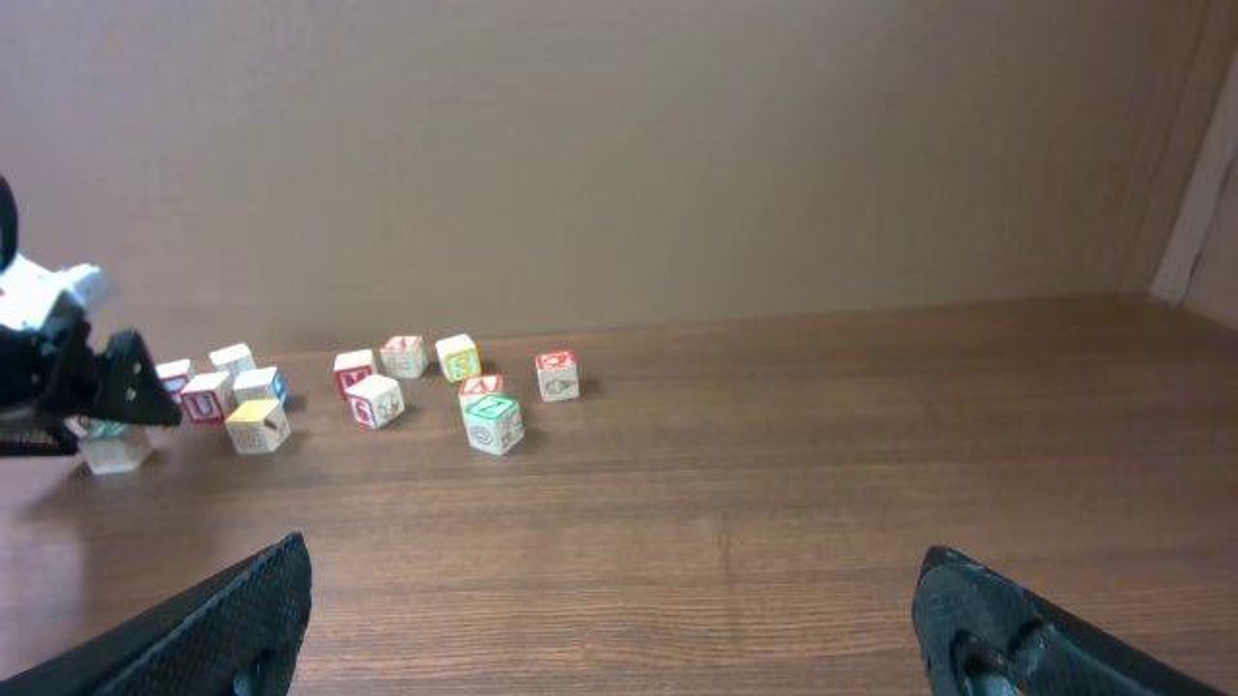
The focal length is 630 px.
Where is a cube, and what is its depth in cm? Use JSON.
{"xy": [260, 428], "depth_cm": 46.5}
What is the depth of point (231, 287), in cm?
62.0
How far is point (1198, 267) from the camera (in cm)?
57.1
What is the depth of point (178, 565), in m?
0.367
